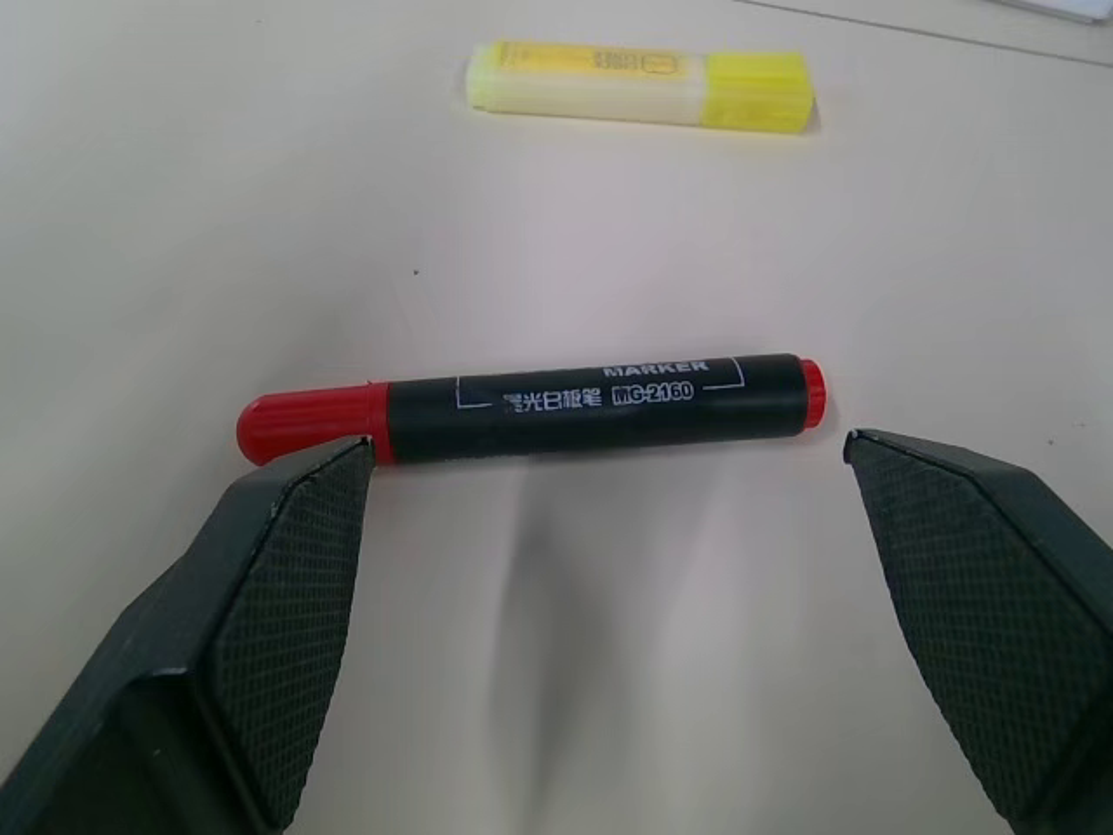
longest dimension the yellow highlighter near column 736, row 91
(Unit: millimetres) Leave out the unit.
102
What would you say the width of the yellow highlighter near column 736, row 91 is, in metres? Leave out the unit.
0.02
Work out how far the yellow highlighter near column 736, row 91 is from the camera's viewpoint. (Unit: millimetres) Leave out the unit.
201
